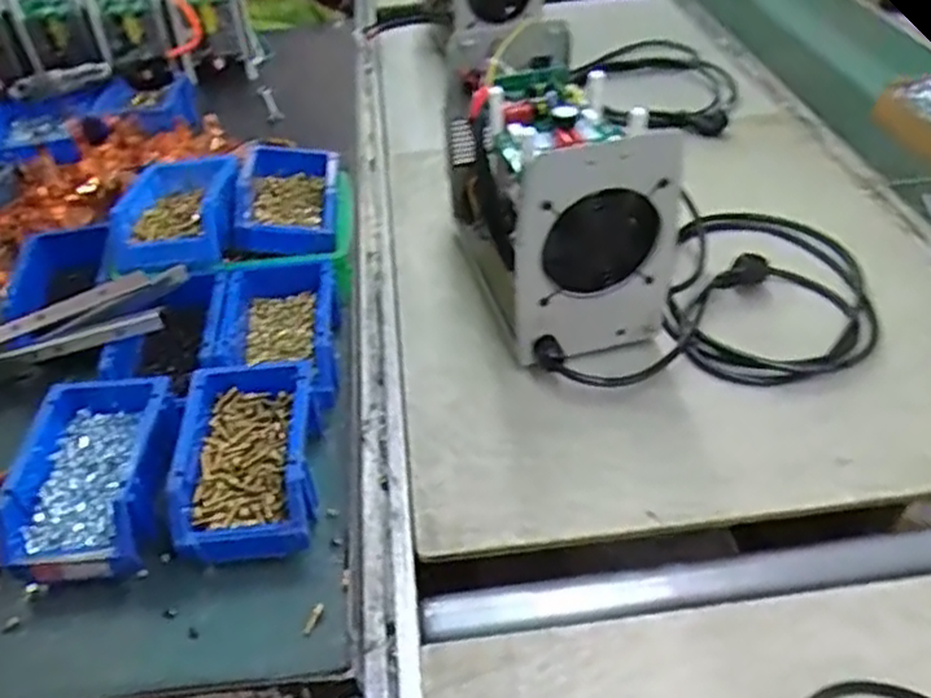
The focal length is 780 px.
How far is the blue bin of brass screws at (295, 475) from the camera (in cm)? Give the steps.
Edges: (241, 367), (241, 561)
Actual size ≈ 16.0 cm
Size in the image = 561 - 367 = 194 px
Depth = focal length * actual size / size in the image = 780 * 16.0 / 194 = 64.3 cm
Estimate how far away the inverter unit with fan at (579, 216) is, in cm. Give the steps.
Edges: (560, 67), (560, 357)
Actual size ≈ 29.1 cm
Size in the image = 357 - 67 = 290 px
Depth = focal length * actual size / size in the image = 780 * 29.1 / 290 = 78.3 cm
